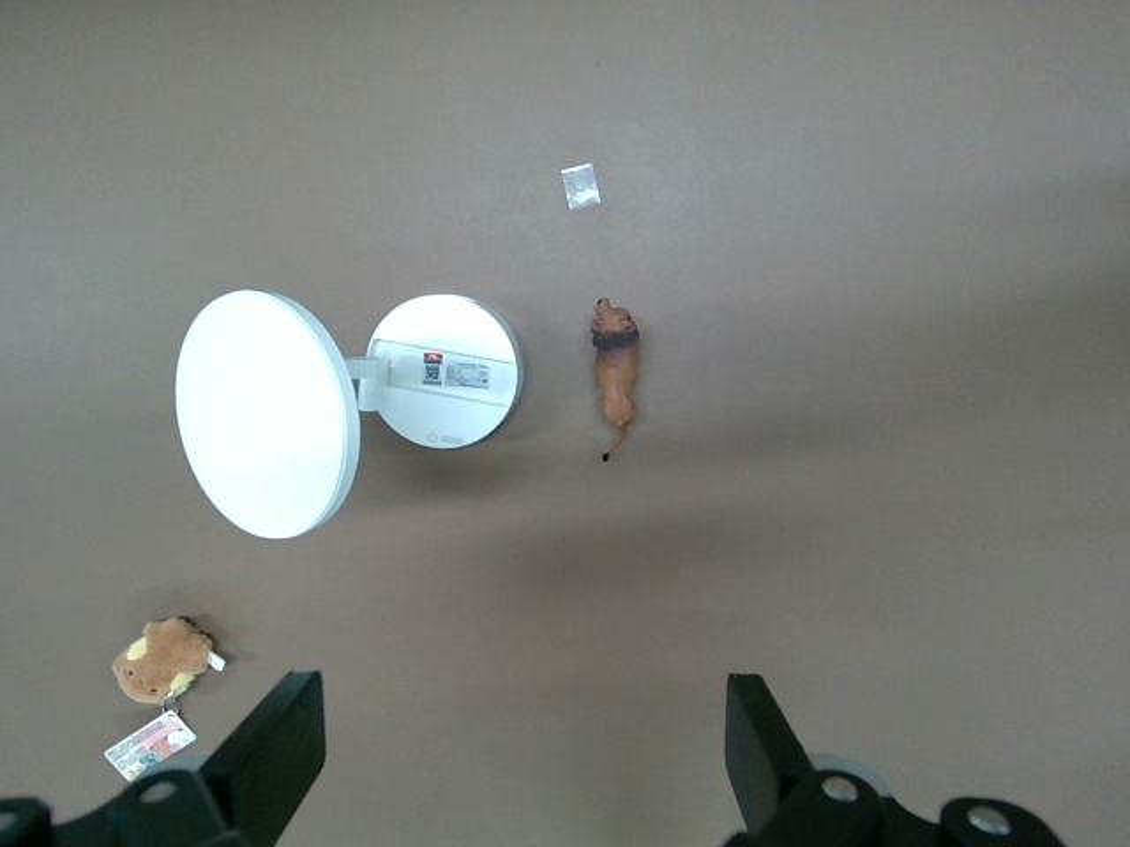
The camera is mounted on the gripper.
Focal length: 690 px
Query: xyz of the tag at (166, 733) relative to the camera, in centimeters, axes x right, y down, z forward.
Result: (-37.3, 27.9, 62.6)
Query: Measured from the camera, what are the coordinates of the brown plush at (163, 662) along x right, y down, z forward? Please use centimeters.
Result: (-34.9, 19.9, 58.2)
